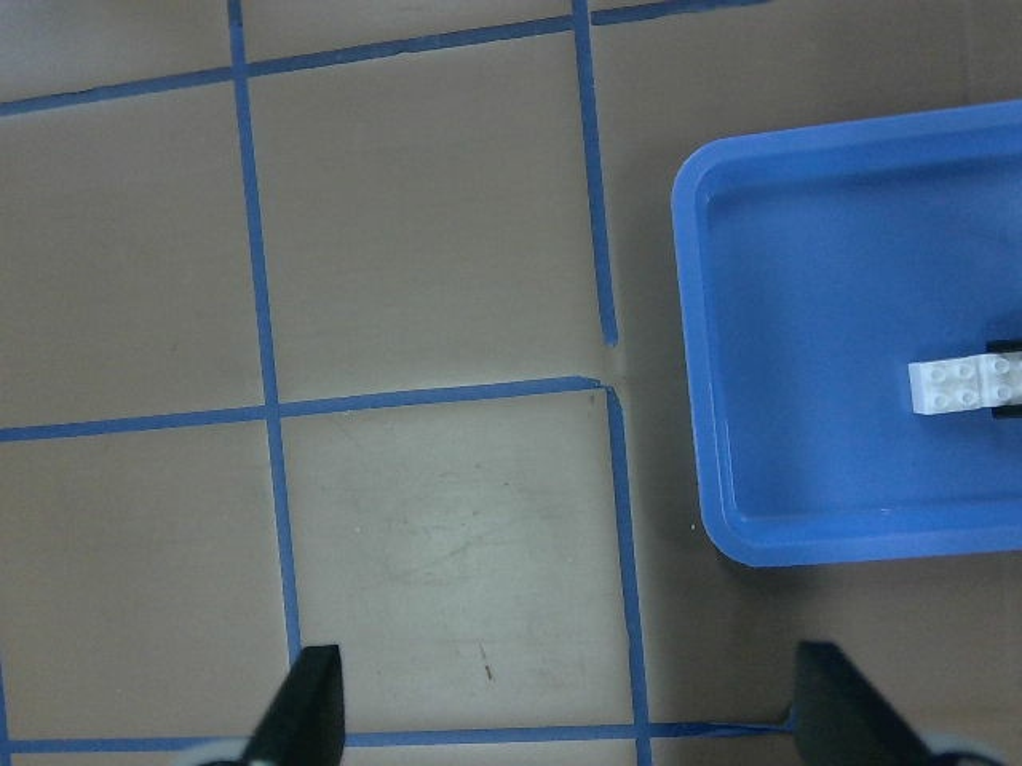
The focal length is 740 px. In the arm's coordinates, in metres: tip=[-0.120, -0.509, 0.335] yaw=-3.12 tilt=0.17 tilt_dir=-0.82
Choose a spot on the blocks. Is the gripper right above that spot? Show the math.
Blocks: at (962, 385)
Where the gripper would land: (594, 475)
Gap right in the image ≈ 0.223 m
Gap up in the image ≈ 0.056 m
Image right, in the arm's axes = (cos(yaw), sin(yaw)) = (cos(-3.12), sin(-3.12)) = (-1.000, -0.022)
Image up, in the arm's axes = (-sin(yaw), cos(yaw)) = (0.022, -1.000)
Move = gap right · image right + gap up · image up = 0.223 · (-1.000, -0.022) + 0.056 · (0.022, -1.000) = (-0.222, -0.061) m
Goal = tip + move = (-0.120, -0.509) + (-0.222, -0.061) = (-0.342, -0.570) m
Length of the move = √((-0.222)² + (-0.061)²) = 0.230 m
Lined up (within 0.02 m)? 0.230 ≥ 0.02, so no
